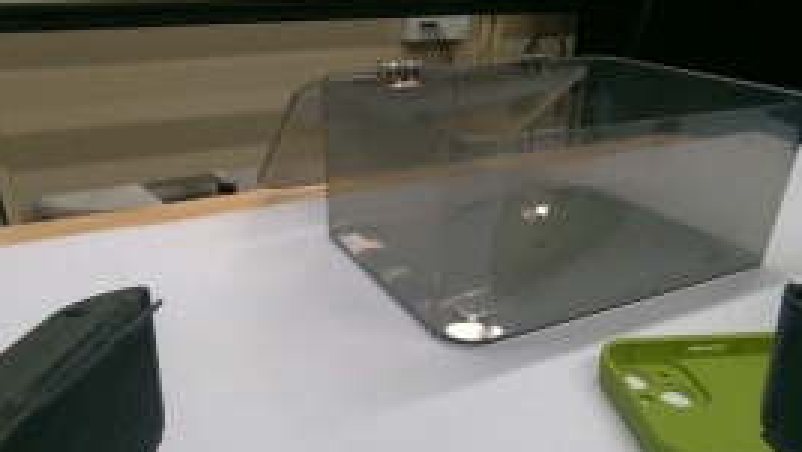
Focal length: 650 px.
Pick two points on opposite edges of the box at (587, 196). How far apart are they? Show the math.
Actual size ≈ 25.4 cm
Endpoints: (331, 208), (786, 188)
Apparent size = √((786 - 331)² + (208 - 188)²) = 455 px
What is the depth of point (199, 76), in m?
1.400
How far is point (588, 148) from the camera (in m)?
0.279
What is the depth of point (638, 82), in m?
0.441
